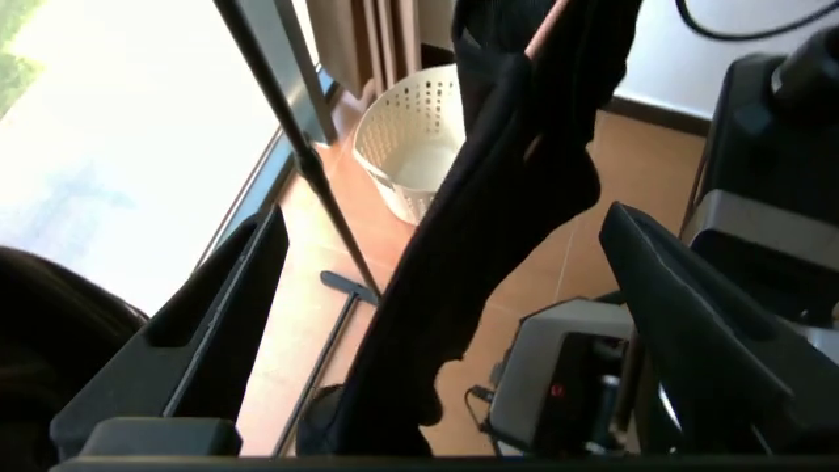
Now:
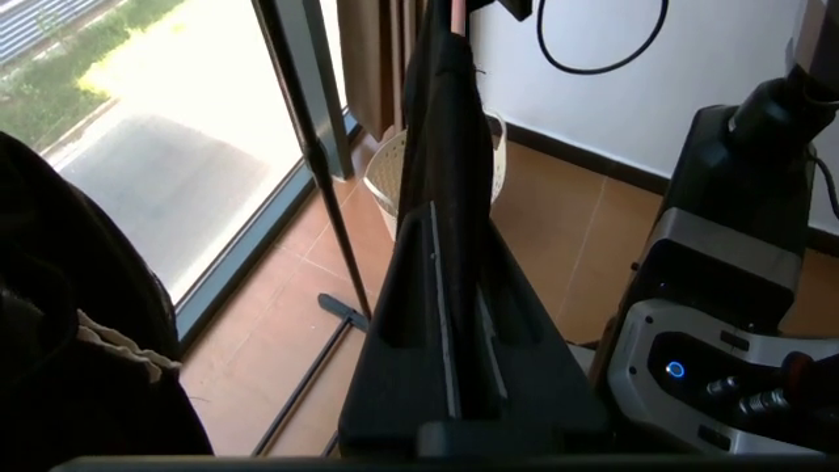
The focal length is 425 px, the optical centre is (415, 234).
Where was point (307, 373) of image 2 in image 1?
[321, 353]
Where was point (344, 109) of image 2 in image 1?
[316, 67]
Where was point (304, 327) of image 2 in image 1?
[311, 308]
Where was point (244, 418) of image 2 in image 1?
[265, 405]
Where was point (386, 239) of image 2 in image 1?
[382, 208]
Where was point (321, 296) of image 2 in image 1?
[323, 274]
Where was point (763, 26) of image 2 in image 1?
out of view
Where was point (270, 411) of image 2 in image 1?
[290, 394]
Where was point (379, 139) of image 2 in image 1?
[359, 96]
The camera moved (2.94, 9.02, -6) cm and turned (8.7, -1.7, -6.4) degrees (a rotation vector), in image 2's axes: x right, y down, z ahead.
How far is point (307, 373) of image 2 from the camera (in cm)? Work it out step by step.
Same point in image 1: (321, 353)
Lens distortion: small
Without the rotation = (321, 353) rotated by (-8.7, 1.7, 6.4) degrees = (312, 414)
Parallax in y = 414 − 373 = 41 px
Pixels from centre = 414 − 234 = 180 px
Depth = (focal length × move down − pixels from centre × move ahead) ÷ parallax = (425 × 9.02 − 180 × (-6)) ÷ 41 = (3833.5 − (-1080)) ÷ 41 = 4913.5 ÷ 41 = 119.8 cm
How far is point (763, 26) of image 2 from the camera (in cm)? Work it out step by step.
Same point in image 1: out of view, so can't triangulate
Depth by eye ≈ 100.8 cm
